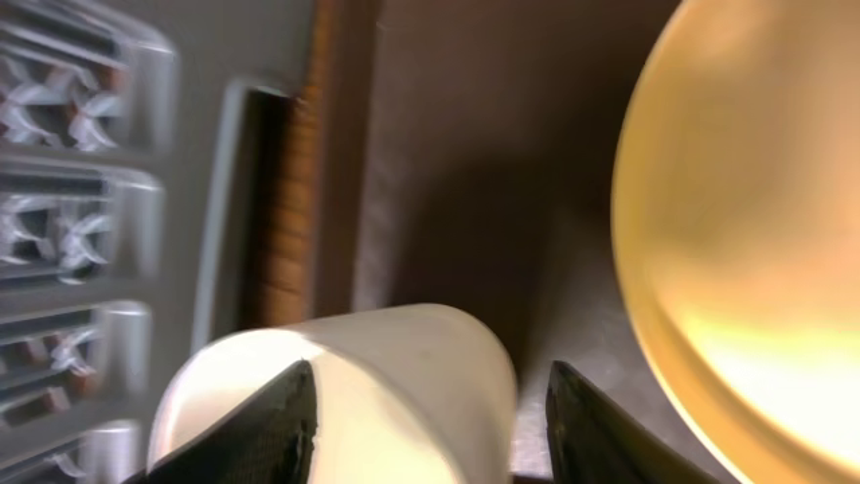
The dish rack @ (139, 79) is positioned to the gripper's left.
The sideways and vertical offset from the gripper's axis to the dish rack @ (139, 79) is 8 centimeters left and 6 centimeters up.
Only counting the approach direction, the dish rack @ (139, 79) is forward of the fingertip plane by 6 centimeters.
